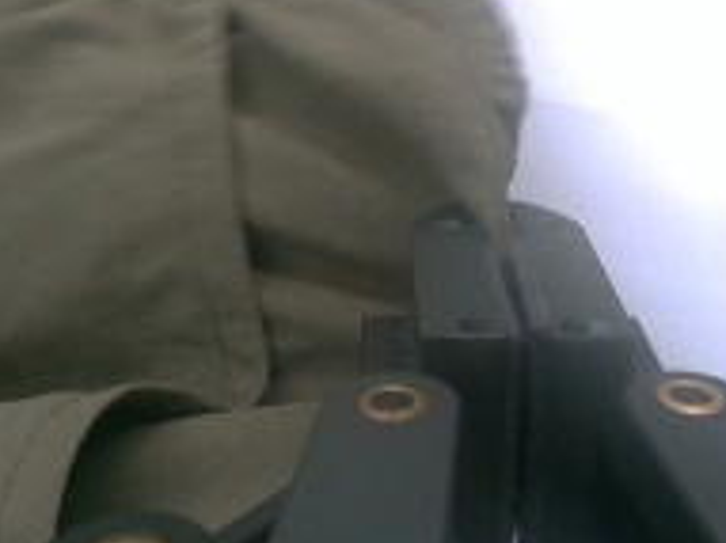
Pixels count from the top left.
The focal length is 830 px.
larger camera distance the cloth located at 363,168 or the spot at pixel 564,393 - The cloth located at 363,168.
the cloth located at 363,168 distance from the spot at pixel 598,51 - 8.5 cm.
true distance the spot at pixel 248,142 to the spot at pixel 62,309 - 4.9 cm.
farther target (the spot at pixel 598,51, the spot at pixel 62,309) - The spot at pixel 598,51.
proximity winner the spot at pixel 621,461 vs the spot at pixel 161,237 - The spot at pixel 621,461.
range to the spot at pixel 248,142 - 17.2 cm.
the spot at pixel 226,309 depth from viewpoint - 16.4 cm.
